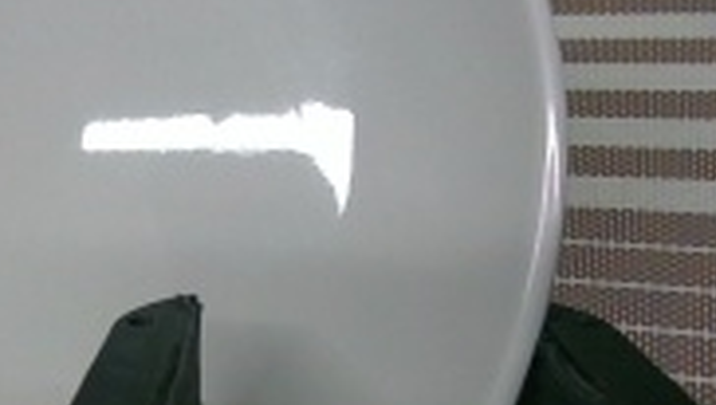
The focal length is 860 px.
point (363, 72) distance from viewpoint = 5in.
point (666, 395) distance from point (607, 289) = 6in.
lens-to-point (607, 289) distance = 9in.
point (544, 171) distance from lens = 4in.
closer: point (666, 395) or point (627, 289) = Point (666, 395).
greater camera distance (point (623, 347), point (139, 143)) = Point (139, 143).
